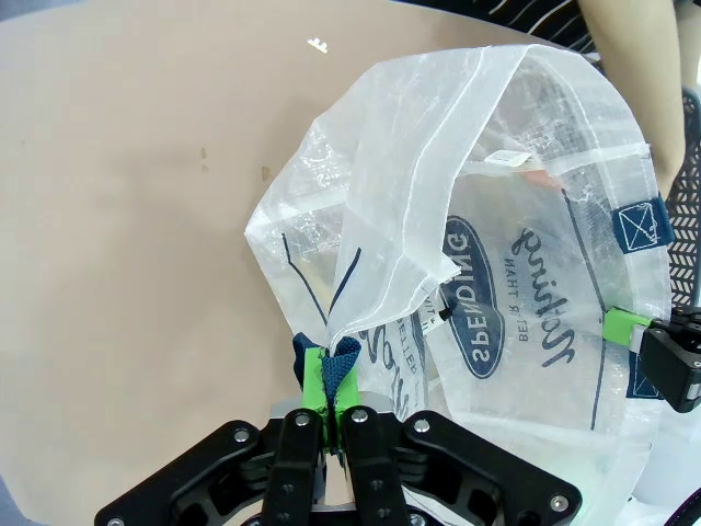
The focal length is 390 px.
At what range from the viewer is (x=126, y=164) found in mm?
302

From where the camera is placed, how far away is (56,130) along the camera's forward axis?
0.273 m

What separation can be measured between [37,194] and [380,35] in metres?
0.371

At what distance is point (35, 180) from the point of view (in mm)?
274

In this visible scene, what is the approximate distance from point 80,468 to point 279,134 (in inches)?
16.14

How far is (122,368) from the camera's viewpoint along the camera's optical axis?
1.072ft

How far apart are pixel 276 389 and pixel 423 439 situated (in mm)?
301

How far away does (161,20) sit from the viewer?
0.933ft

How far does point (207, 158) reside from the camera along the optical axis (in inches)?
12.76

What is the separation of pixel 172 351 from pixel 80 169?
0.630ft

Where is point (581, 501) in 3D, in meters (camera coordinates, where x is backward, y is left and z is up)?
(-0.071, -0.051, -0.051)

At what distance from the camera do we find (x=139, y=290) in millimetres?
323

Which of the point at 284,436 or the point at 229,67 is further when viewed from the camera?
the point at 229,67

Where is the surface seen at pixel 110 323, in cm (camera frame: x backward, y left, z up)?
(-31.8, 23.2, -3.9)

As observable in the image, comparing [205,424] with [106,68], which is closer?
[106,68]

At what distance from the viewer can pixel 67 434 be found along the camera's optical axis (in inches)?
12.36

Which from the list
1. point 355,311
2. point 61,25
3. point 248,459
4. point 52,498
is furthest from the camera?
point 52,498

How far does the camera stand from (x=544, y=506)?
0.072 m

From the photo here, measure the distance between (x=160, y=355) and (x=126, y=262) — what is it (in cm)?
9.3

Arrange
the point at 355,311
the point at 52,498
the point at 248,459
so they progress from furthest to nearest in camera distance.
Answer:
1. the point at 52,498
2. the point at 355,311
3. the point at 248,459

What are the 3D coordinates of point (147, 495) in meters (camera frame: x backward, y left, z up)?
(-0.076, 0.051, -0.051)

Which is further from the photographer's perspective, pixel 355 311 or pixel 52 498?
pixel 52 498

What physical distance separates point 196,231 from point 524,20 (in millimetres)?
443
